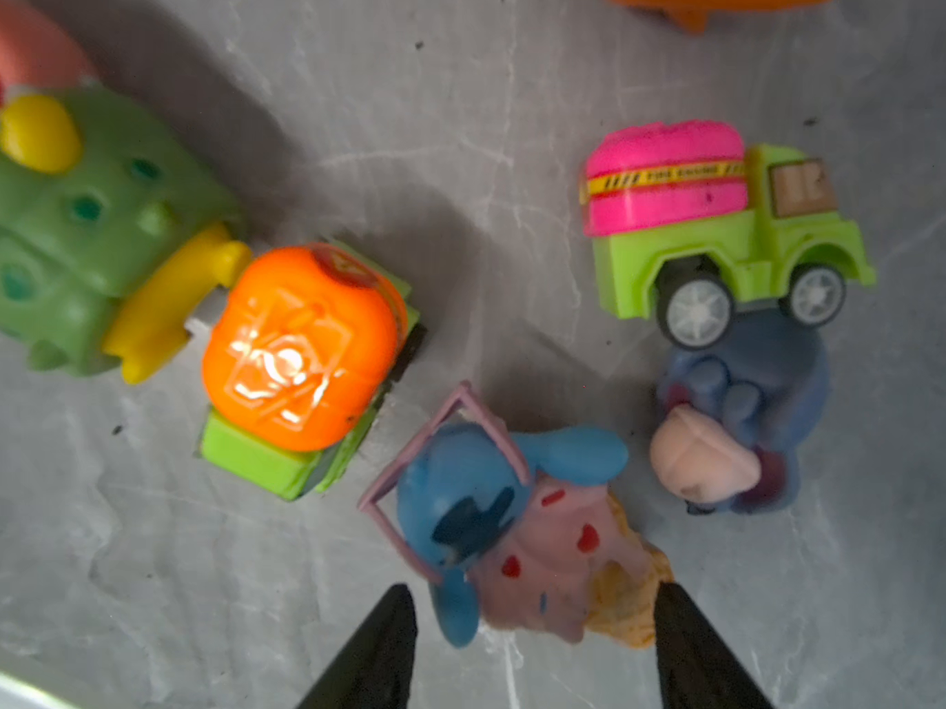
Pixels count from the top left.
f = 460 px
1. How far are the pincers' tips from the pink-topped green car located at [717, 228]?
7.8 cm
